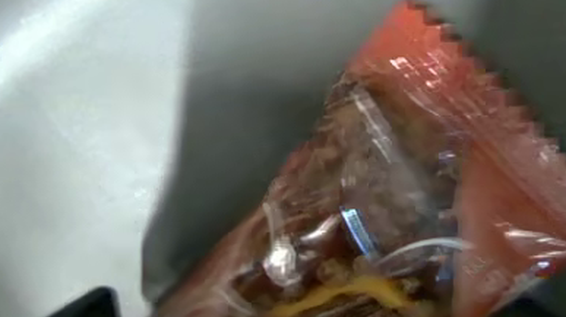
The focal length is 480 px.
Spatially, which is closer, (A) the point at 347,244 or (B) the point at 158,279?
(A) the point at 347,244

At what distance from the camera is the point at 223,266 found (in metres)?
0.09

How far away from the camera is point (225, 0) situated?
0.09 meters

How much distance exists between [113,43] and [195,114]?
0.85 inches

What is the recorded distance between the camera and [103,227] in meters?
0.10

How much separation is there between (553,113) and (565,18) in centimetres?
1.6

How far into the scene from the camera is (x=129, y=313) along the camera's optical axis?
0.11 m

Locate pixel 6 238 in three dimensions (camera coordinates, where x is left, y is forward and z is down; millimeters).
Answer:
(63, 111, 18)

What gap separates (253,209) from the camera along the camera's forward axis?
0.09 meters

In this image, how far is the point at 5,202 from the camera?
0.11 m

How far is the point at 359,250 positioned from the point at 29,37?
7.7 centimetres

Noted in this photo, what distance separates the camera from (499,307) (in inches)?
3.29

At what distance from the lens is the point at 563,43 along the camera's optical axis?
7.8 centimetres

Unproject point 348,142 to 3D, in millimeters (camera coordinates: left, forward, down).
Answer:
(-12, 84, -3)

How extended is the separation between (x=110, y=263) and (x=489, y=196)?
0.08 meters

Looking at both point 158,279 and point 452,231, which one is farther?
point 158,279

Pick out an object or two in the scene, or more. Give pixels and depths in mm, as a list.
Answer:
- orange snack packet (400,218): 82 mm

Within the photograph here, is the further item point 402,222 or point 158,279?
point 158,279
